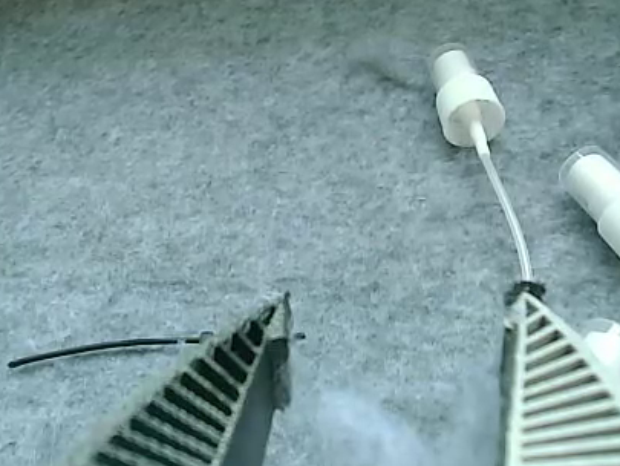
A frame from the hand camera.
Q1. Guess how far point (213,316) is from the lens. Use a full sentence.
A1. From the lens, point (213,316) is about 244 millimeters away.

Q2. Guess how far point (158,157) is from the lens. Use a full sentence.
A2. From the lens, point (158,157) is about 299 millimeters away.

Q3. Guess how far point (538,6) is from the lens. Use a full sentence.
A3. From the lens, point (538,6) is about 298 millimeters away.

